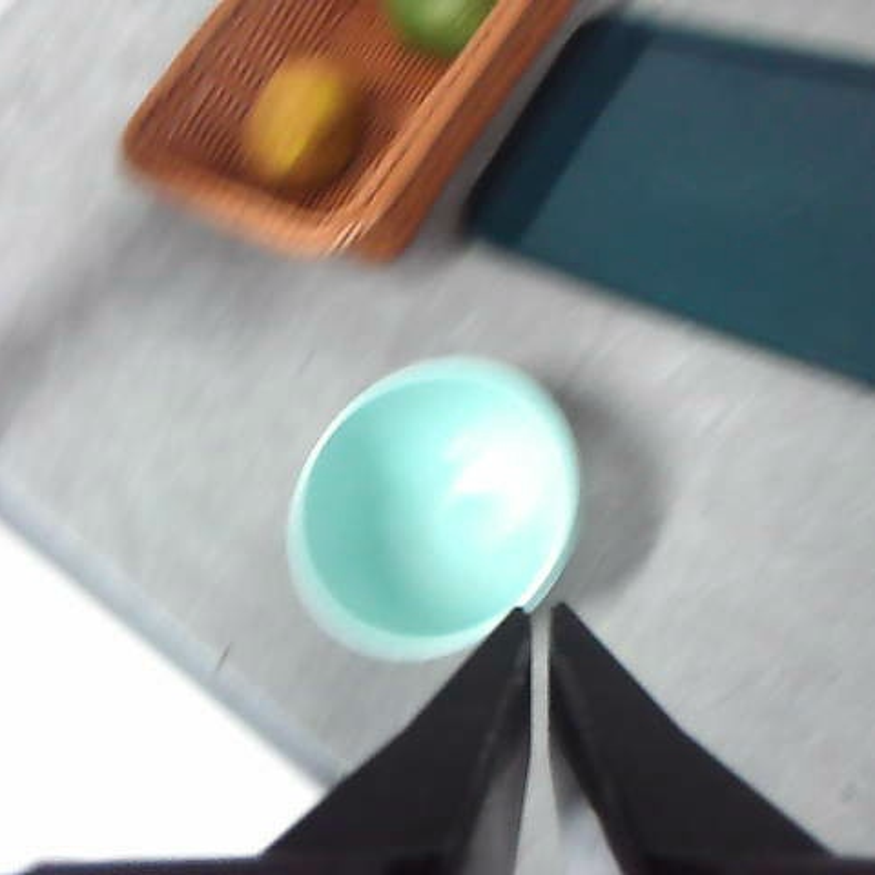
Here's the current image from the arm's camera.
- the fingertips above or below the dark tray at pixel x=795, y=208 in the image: below
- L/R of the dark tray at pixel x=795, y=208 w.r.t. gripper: right
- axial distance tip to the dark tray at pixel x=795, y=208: 0.292 meters
